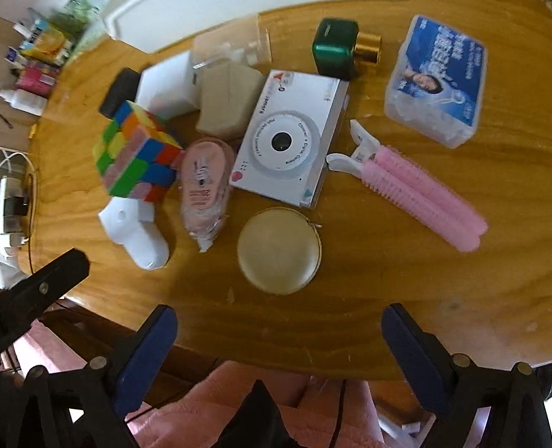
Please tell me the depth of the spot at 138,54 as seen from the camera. 24.0 centimeters or so.
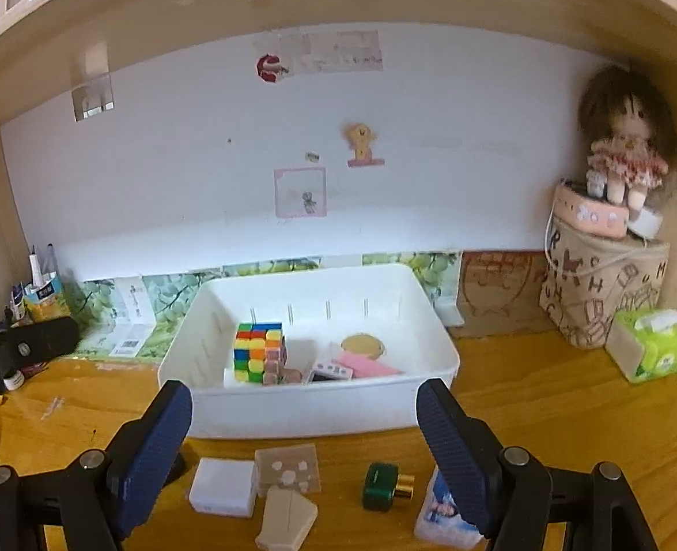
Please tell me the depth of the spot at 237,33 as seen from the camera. 38.5 centimeters or so.
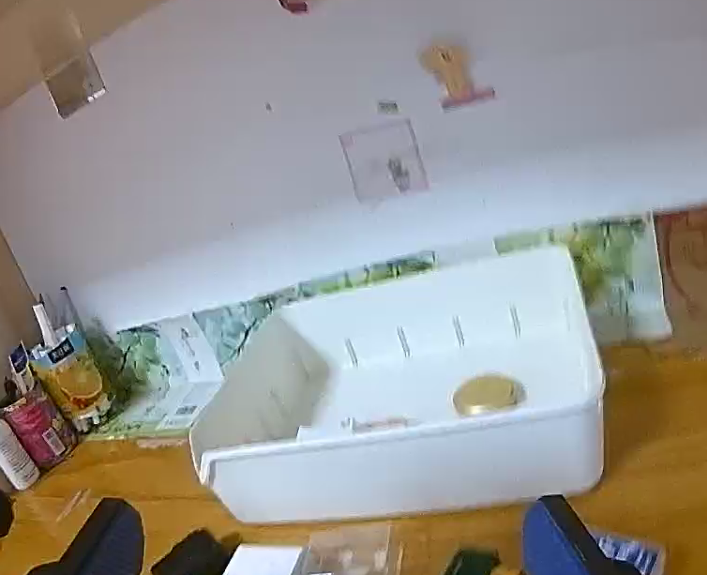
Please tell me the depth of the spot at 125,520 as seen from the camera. 9.8 centimeters or so.
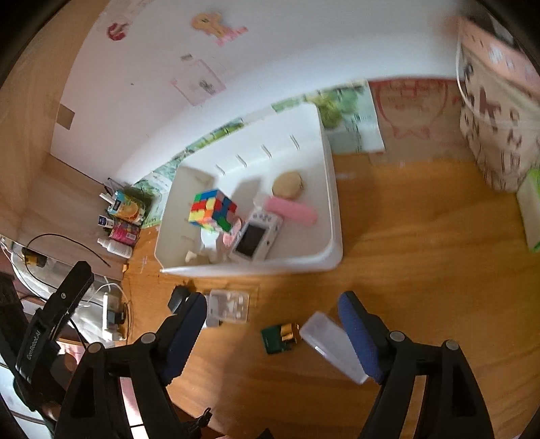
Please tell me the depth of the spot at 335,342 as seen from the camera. 17.3 centimeters or so.
